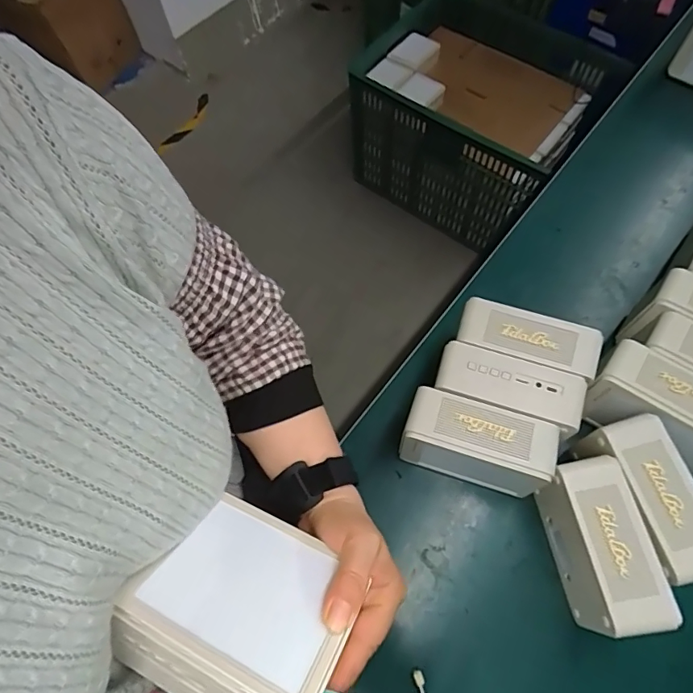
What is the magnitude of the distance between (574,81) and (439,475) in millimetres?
1397

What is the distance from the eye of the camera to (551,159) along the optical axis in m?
1.440

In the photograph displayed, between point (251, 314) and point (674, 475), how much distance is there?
0.386m

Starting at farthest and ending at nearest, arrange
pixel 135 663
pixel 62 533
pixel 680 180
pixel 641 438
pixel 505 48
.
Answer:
pixel 505 48
pixel 680 180
pixel 641 438
pixel 135 663
pixel 62 533

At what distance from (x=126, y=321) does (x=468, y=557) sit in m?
0.423

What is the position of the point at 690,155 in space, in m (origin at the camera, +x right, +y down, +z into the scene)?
(0.505, -0.281, 0.706)

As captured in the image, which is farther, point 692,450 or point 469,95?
point 469,95

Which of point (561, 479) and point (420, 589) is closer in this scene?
point (561, 479)

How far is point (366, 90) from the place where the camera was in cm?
135.6

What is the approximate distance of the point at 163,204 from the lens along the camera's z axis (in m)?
0.256

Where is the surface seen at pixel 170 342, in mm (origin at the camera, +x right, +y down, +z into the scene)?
(-91, -2, 249)

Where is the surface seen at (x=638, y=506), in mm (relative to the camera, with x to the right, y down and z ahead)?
(251, 138, 414)

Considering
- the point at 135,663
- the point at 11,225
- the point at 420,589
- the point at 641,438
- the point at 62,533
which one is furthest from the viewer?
the point at 420,589

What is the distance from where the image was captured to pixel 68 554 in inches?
8.34

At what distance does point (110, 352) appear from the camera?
22.1cm

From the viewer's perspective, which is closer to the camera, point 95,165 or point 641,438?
point 95,165

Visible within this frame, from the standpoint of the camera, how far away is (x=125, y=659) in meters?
0.283

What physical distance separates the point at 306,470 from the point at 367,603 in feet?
0.321

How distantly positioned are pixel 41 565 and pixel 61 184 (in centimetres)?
16.0

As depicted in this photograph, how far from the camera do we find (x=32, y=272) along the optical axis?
0.193 m

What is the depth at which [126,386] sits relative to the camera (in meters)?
0.227

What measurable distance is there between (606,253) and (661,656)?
46.0cm

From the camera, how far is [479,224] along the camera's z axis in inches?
58.93
